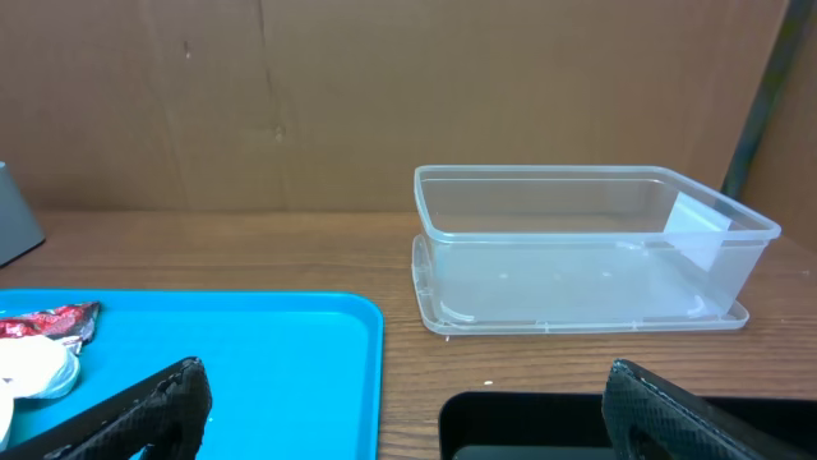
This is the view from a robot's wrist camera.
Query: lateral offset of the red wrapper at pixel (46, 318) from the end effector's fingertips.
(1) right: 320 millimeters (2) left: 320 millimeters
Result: 2
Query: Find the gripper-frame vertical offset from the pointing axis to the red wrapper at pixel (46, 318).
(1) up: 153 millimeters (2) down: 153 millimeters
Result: 2
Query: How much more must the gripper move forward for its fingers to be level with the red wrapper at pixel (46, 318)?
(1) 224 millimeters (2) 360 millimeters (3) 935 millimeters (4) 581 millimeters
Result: 1
